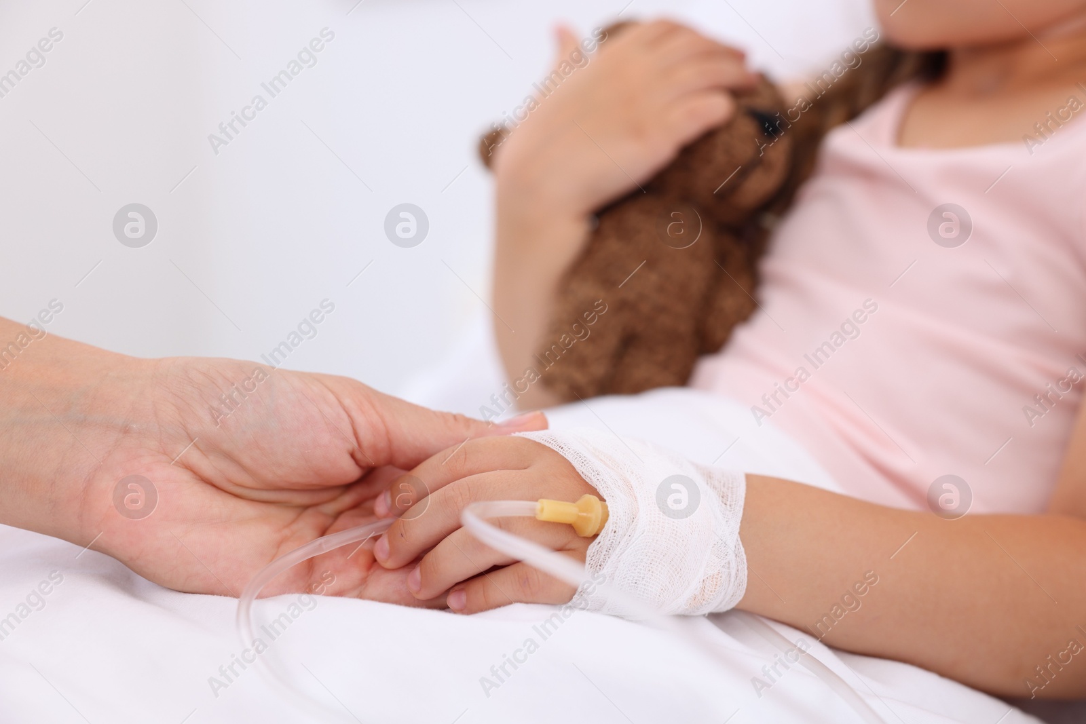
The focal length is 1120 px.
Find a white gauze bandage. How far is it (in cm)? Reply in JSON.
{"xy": [660, 524], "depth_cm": 35.8}
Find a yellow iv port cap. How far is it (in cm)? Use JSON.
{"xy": [575, 513], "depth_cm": 35.6}
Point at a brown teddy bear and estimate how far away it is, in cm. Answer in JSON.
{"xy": [695, 238], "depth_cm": 54.0}
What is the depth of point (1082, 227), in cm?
45.0
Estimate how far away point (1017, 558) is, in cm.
39.2
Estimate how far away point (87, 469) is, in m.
0.371
